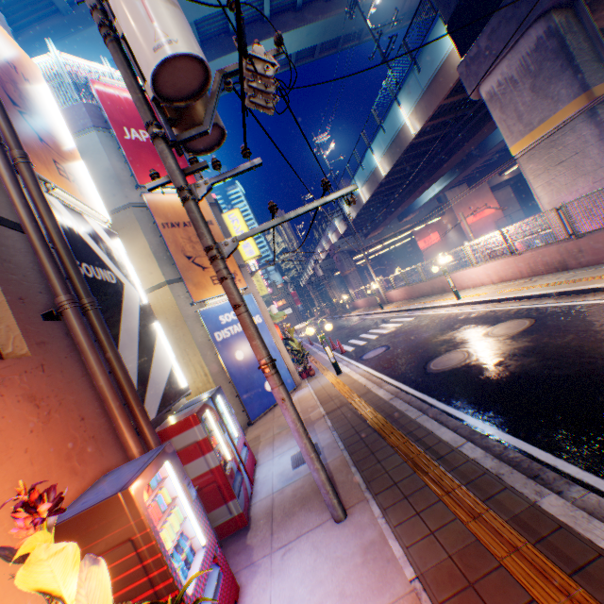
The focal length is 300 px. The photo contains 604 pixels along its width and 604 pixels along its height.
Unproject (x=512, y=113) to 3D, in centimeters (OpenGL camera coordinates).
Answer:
(807, 720, -1155)

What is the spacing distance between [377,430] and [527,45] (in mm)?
13368

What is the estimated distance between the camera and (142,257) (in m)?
10.4

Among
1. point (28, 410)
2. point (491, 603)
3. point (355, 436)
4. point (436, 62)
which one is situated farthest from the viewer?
point (436, 62)

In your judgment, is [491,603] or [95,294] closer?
[491,603]

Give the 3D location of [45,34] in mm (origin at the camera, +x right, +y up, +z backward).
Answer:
(-15007, 15670, -17688)

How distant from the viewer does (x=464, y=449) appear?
14.4 ft

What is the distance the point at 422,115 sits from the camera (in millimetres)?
16859

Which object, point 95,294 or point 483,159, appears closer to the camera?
point 95,294

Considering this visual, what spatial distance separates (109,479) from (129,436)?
769 millimetres

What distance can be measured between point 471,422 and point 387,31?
1557 inches

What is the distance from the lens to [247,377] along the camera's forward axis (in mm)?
11055

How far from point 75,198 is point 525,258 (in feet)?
48.2

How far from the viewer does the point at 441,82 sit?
582 inches

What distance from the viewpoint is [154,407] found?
5316mm

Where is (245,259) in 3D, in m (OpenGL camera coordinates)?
(-2.62, 2.00, -14.08)

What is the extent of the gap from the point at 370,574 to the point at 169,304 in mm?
9309

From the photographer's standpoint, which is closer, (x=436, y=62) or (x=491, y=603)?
(x=491, y=603)

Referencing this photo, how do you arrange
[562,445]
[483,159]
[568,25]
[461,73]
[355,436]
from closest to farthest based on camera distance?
[562,445], [355,436], [568,25], [461,73], [483,159]

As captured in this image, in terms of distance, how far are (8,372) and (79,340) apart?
95cm

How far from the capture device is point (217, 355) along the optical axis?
10750mm

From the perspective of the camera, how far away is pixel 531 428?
4461 millimetres

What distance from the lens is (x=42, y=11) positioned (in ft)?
56.7
